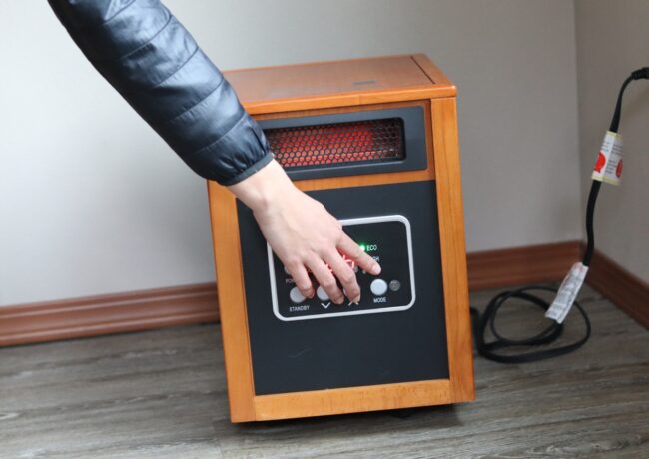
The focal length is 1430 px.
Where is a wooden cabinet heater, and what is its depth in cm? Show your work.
Position in the image: (382, 211)
Edge pixels: (337, 411), (370, 58)
Apparent span = √((370 - 337)² + (411 - 58)²) = 355 px
Physical span ≈ 48.6 cm
Depth = focal length × physical span / apparent span = 1430 × 48.6 / 355 = 195.8 cm
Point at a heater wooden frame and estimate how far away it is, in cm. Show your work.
Position in the image: (447, 237)
Edge pixels: (307, 414), (414, 55)
Apparent span = √((414 - 307)² + (414 - 55)²) = 375 px
Physical span ≈ 51.3 cm
Depth = focal length × physical span / apparent span = 1430 × 51.3 / 375 = 195.6 cm
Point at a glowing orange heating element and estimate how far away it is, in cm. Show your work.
Position in the image: (337, 143)
Edge pixels: (271, 147), (402, 139)
Apparent span = √((402 - 271)² + (147 - 139)²) = 131 px
Physical span ≈ 17.9 cm
Depth = focal length × physical span / apparent span = 1430 × 17.9 / 131 = 195.4 cm
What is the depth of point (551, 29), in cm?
249.2
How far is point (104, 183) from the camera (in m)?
2.512
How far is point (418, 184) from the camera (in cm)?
193.7
